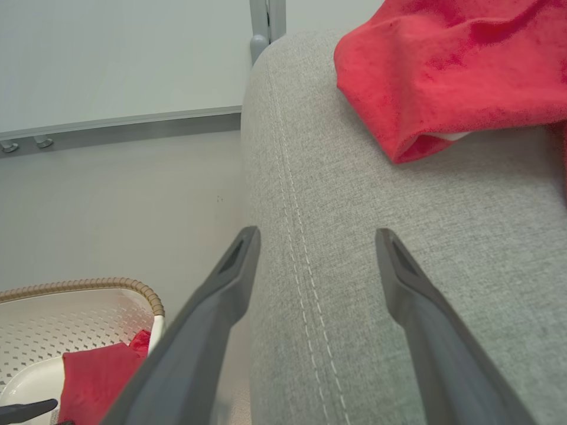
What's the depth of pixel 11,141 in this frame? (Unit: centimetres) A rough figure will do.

78 centimetres

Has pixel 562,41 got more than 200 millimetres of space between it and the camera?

No

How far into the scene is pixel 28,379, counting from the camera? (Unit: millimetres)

411 millimetres

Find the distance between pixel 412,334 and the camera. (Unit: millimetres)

72 millimetres

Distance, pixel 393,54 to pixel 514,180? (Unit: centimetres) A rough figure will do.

9 centimetres

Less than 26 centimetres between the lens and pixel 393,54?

Yes

